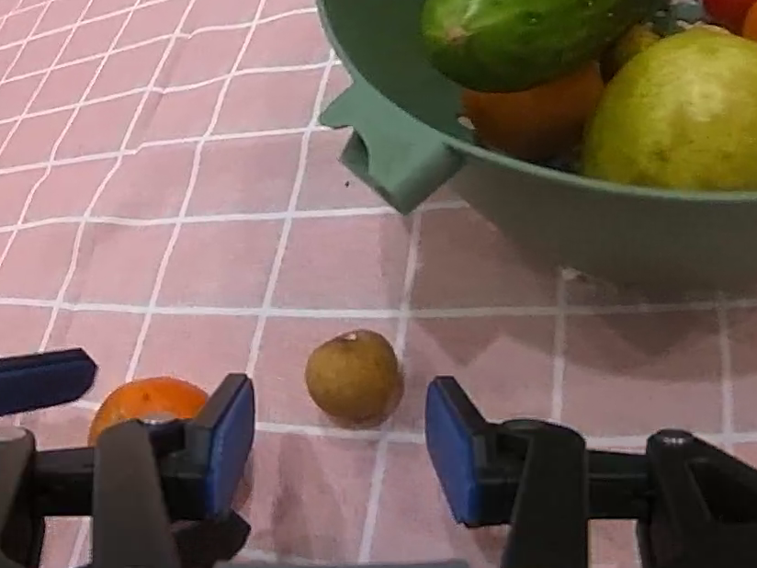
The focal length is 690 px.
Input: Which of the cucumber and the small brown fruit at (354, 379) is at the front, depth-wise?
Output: cucumber
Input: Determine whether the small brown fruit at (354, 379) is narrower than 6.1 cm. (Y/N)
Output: Y
